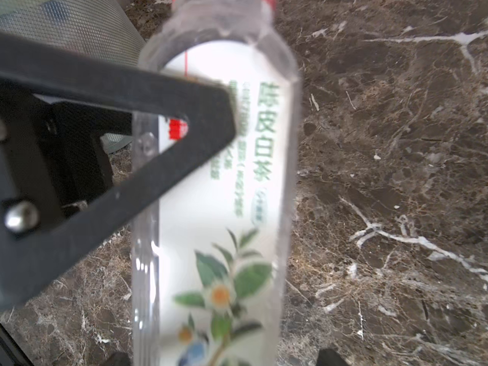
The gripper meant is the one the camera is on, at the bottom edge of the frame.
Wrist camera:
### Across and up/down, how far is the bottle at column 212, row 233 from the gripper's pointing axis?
The alignment correction needed for the bottle at column 212, row 233 in the gripper's frame is 0.003 meters to the left and 0.042 meters up.

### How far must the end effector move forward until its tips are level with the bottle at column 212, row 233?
Ignoring sideways offset, the bottle at column 212, row 233 is ahead of the fingertips along the approach axis by 0.017 meters.

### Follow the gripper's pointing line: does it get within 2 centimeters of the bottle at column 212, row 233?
Nope.

